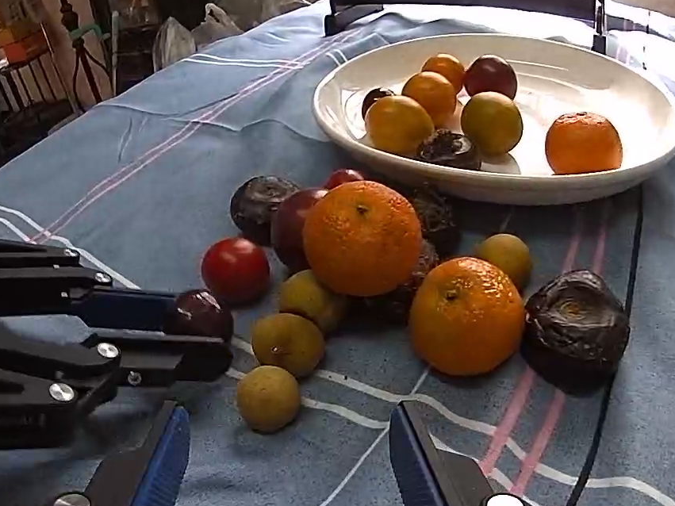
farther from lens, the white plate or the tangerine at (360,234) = the white plate
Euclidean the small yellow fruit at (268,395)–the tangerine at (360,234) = 2.5 in
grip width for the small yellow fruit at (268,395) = 0.9 in
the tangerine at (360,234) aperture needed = 1.7 in
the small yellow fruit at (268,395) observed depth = 6.4 in
